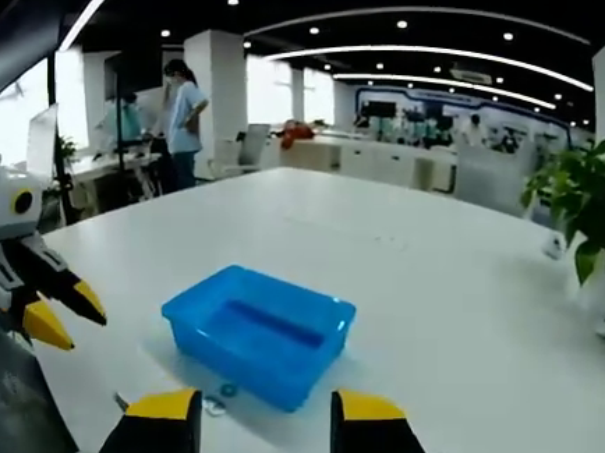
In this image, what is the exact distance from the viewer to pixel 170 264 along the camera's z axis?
454 mm

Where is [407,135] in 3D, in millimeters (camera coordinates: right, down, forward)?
(1875, -1594, 4788)

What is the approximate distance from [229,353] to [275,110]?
5.543 meters

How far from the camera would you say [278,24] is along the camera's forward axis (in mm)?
3437

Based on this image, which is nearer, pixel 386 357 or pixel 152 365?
pixel 152 365

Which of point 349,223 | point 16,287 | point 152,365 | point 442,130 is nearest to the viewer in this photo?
point 16,287

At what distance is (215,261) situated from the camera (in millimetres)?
474

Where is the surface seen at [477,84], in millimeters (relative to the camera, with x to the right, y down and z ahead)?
(3287, -2627, 4261)

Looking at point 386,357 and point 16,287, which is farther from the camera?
point 386,357

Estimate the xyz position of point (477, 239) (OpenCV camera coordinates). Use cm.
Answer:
(43.0, 2.2, 62.9)

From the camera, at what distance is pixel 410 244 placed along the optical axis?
57.5cm

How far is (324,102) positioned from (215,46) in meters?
2.723

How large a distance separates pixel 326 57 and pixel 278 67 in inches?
38.56

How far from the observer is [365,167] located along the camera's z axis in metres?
2.675

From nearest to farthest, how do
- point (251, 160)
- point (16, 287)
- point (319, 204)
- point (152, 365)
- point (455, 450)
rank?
point (16, 287), point (455, 450), point (152, 365), point (319, 204), point (251, 160)

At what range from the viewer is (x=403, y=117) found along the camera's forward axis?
4785 millimetres

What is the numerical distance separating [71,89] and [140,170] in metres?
2.460

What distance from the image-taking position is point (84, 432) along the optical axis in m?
0.153

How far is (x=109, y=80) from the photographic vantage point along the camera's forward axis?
1.504m

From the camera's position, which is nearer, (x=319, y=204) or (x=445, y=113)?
(x=319, y=204)

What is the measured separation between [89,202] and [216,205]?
2.317m

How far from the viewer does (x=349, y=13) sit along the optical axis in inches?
117.63

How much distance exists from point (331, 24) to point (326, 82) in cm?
190.3
